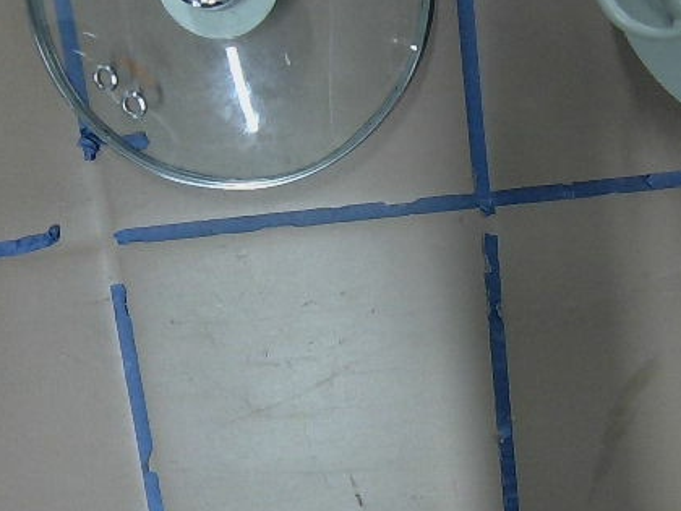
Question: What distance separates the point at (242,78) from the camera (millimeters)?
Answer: 471 mm

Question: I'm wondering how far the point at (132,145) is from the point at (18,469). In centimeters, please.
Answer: 23.6 cm

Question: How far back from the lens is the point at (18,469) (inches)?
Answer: 20.8 in

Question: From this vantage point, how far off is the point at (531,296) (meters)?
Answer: 0.475 m

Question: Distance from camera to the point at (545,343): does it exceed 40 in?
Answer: no

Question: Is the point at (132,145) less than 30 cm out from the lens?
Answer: no

